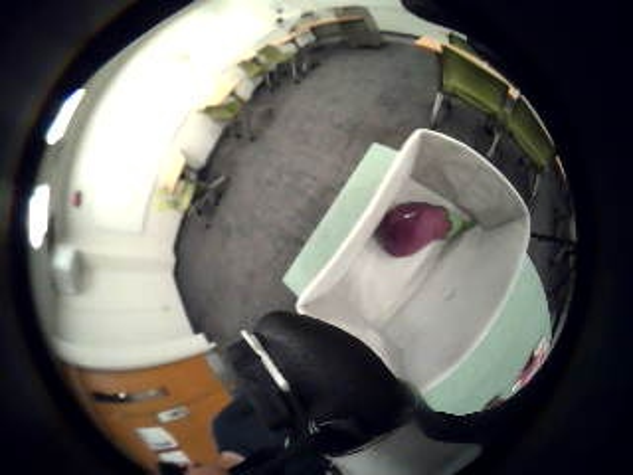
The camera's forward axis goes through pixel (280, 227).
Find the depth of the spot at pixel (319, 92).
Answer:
1.506 meters.
